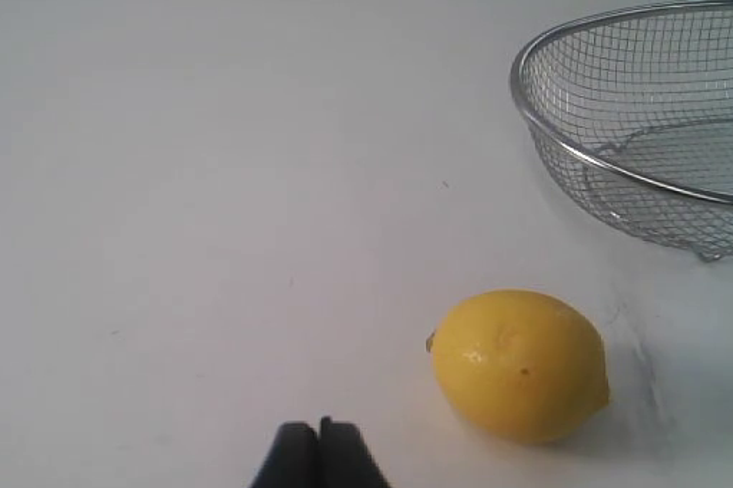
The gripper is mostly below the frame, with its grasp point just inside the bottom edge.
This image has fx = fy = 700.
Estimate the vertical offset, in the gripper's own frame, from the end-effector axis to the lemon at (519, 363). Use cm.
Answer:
Shift 3.6 cm down.
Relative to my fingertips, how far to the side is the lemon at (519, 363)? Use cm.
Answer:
6.9 cm right, more or less.
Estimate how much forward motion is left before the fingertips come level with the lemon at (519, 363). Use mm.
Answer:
Around 111 mm to go.
